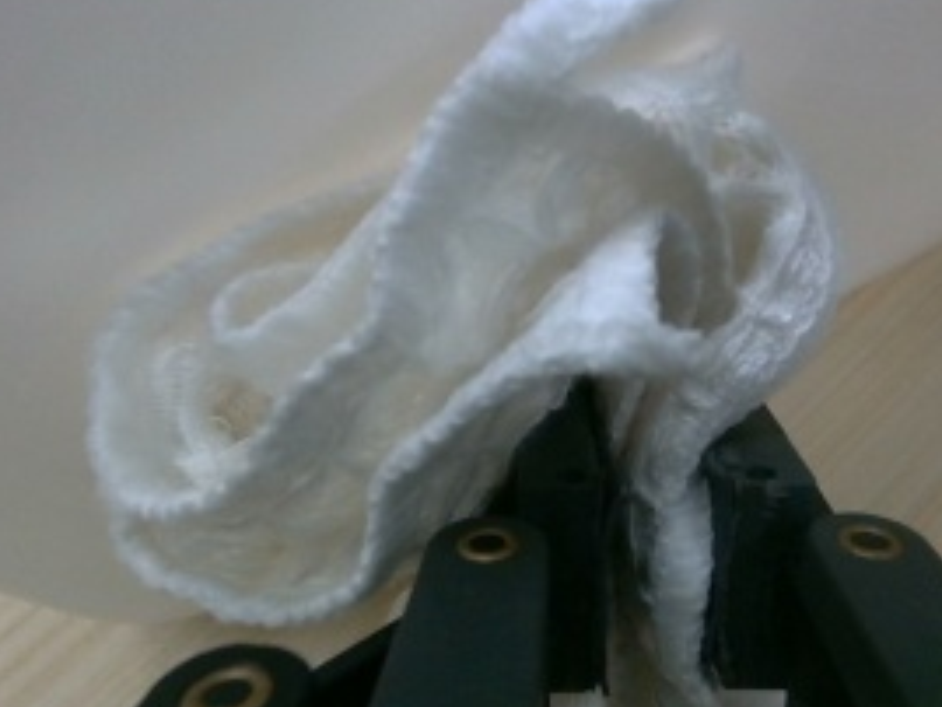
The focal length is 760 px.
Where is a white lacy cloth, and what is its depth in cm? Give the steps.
Location: (593, 239)
Edge pixels: (112, 324), (779, 378)
Size in pixels = √((779 − 112)² + (378 − 324)²) = 669 px
Real size ≈ 7.2 cm
Depth = focal length × real size / size in pixels = 760 × 7.2 / 669 = 8.2 cm
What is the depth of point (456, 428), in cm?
8.3
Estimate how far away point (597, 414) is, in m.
0.090
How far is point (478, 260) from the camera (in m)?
0.082
